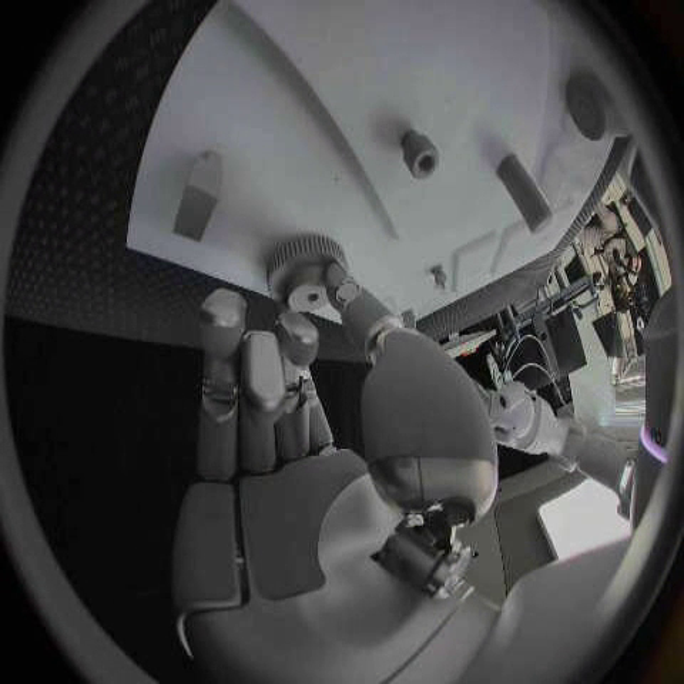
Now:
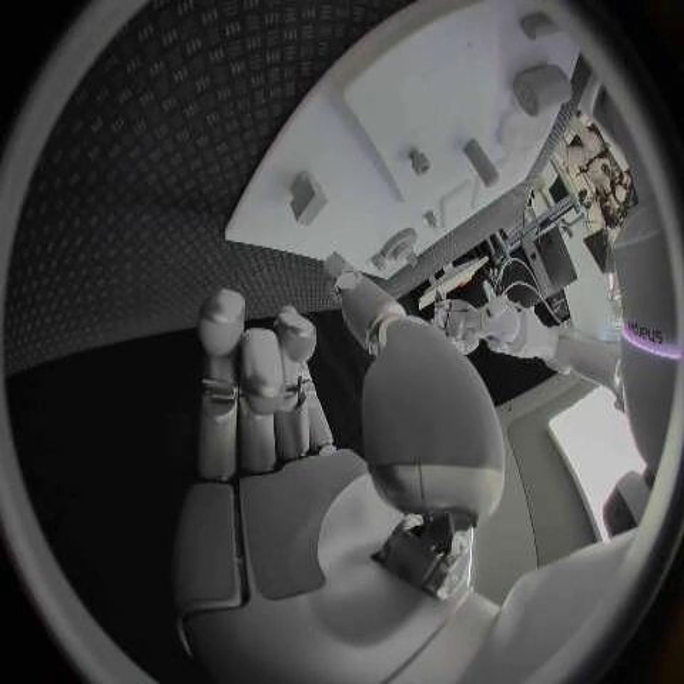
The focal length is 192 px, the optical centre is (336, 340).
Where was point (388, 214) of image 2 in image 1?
[376, 255]
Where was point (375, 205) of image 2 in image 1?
[353, 236]
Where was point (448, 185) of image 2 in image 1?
[466, 232]
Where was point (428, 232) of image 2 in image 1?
[433, 293]
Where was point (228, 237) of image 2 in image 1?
[133, 245]
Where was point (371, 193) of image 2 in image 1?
[342, 212]
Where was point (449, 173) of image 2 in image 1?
[471, 207]
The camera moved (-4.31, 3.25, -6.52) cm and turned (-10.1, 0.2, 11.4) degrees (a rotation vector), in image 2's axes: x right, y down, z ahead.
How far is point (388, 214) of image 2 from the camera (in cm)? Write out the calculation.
Same point in image 1: (376, 255)
Lens distortion: too large to triangulate
Estimated depth ≈ 20.3 cm
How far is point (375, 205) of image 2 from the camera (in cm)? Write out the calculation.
Same point in image 1: (353, 236)
Lens distortion: too large to triangulate
Estimated depth ≈ 17.9 cm
